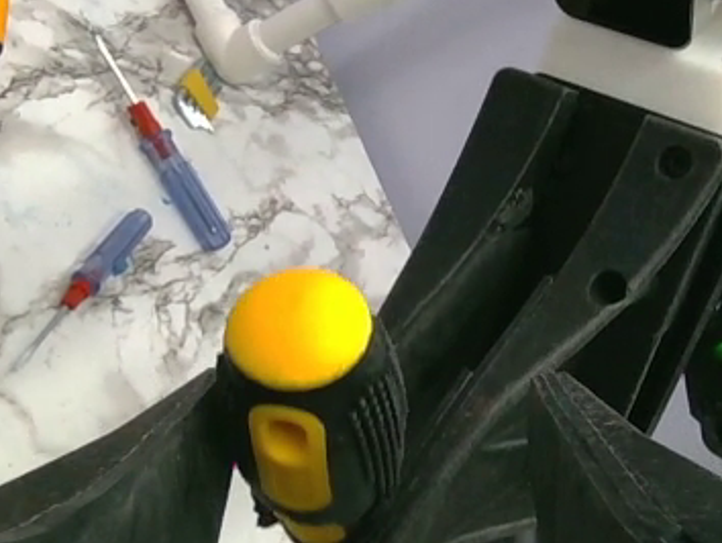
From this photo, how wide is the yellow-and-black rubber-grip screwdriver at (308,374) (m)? Approx. 0.027 metres.
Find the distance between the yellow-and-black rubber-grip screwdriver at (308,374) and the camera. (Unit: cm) Approx. 11.1 centimetres.
